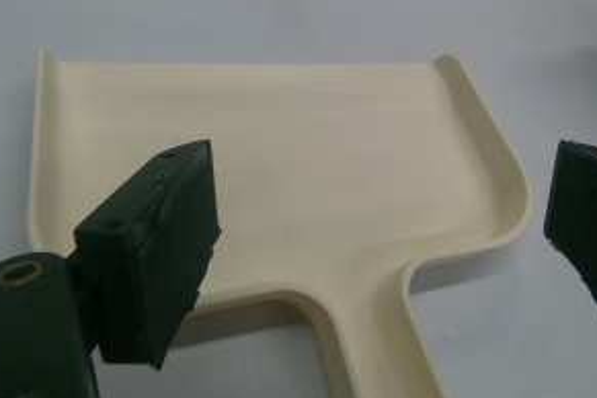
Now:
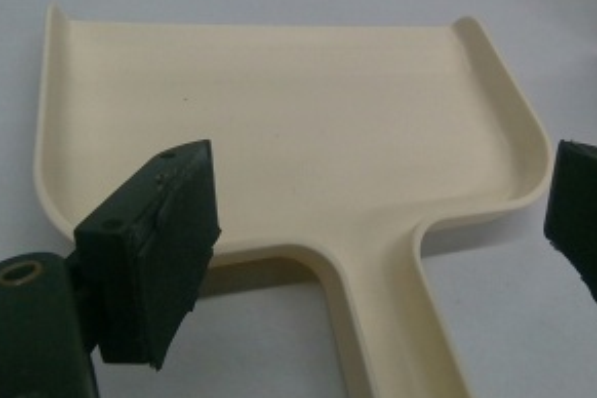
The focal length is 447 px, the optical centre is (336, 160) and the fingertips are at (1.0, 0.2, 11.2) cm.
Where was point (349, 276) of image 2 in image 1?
[340, 316]
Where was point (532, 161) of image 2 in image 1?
[512, 197]
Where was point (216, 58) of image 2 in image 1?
[205, 97]
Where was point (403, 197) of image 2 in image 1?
[390, 236]
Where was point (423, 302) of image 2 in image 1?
[412, 341]
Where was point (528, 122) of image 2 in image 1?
[507, 158]
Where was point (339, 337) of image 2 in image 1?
[330, 378]
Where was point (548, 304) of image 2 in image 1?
[531, 337]
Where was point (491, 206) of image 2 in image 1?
[476, 243]
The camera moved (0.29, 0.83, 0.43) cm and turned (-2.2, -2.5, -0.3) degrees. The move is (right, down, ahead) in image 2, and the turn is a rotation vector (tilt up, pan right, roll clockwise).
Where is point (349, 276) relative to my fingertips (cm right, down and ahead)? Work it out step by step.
In image 1: (340, 316)
Lens distortion: small
With the camera's turn undone = (340, 316) rotated by (2.2, 2.5, 0.3) degrees = (359, 297)
Disparity in y = 297 - 276 = 21 px
Pixels from centre = 297 - 160 = 137 px
Depth = (focal length * move down - pixels from centre * move ahead) / disparity = (447 * 0.83 - 137 * 0.43) / 21 = (371.01 - 58.91) / 21 = 312.1 / 21 = 14.9 cm
Right of the camera = (x - centre x) * depth / focal length = (349 - 336) * 14.9 / 447 = 0.4 cm
Down from the camera = (y - centre y) * depth / focal length = (276 - 160) * 14.9 / 447 = 3.9 cm
Offset = (right, down, depth) - fingertips = (0.4, 3.9, 14.9) - (1.0, 0.2, 11.2) = (-0.6, 3.7, 3.7) cm
Between the fingers? no
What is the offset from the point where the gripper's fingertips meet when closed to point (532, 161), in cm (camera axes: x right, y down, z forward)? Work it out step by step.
In image 1: (512, 197)
Lens distortion: small, but the shift is too small to rely on once the turn is undone
Depth by eye ≈ 17.5 cm
Right of the camera = (x - centre x) * depth / focal length = (532 - 336) * 17.5 / 447 = 7.7 cm
Down from the camera = (y - centre y) * depth / focal length = (161 - 160) * 17.5 / 447 = 0.0 cm
Offset = (right, down, depth) - fingertips = (7.7, 0.0, 17.5) - (1.0, 0.2, 11.2) = (6.7, -0.2, 6.3) cm
Between the fingers? no
